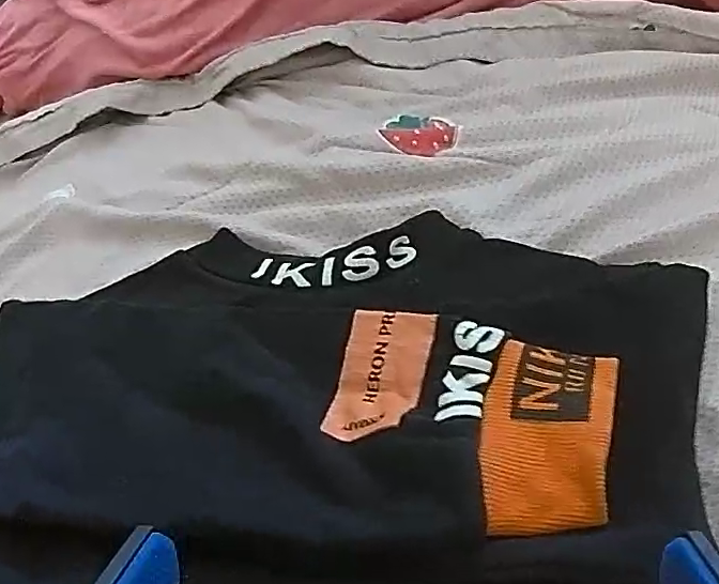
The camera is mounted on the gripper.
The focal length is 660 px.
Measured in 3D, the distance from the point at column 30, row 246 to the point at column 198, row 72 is two hundred thirty-nine millimetres.
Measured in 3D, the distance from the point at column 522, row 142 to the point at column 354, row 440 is two hundred fifty-five millimetres.
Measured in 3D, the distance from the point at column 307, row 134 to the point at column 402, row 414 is two hundred eighty millimetres.
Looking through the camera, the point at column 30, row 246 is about four hundred sixty-nine millimetres away.
